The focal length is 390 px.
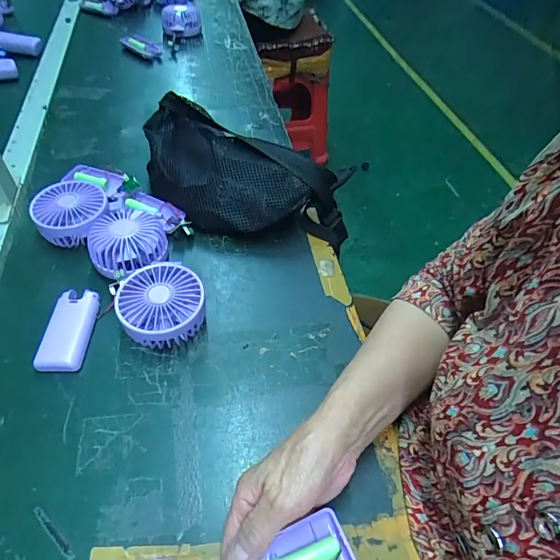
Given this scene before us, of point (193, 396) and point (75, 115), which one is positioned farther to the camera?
point (75, 115)

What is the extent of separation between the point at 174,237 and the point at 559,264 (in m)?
0.399

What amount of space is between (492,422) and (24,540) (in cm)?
34.1

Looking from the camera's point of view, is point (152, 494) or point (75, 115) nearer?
point (152, 494)

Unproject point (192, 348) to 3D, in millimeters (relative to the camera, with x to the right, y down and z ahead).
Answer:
(-91, 71, 399)

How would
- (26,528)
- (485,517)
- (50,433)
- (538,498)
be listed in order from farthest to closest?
(50,433)
(26,528)
(485,517)
(538,498)

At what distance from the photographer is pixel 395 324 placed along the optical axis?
354 mm

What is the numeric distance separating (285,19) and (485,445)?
5.441 feet

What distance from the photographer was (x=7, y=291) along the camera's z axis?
0.427 m

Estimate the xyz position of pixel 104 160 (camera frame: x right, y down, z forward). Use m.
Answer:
(-0.277, -0.188, 0.615)

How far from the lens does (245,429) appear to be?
1.144 ft

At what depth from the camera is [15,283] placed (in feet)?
1.429

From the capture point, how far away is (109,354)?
38.7 centimetres

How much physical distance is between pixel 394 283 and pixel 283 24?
1.059m

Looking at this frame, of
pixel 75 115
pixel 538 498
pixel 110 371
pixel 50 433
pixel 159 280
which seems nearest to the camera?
pixel 538 498

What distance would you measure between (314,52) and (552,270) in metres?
1.726

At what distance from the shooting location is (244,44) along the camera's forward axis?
972mm

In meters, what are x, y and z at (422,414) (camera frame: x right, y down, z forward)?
(0.129, 0.122, 0.360)

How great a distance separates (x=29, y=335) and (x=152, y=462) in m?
0.196

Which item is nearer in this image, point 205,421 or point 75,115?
point 205,421

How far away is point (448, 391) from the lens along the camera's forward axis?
0.891 feet

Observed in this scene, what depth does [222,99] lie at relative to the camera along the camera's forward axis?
29.38 inches

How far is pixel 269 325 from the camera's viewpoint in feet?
1.394
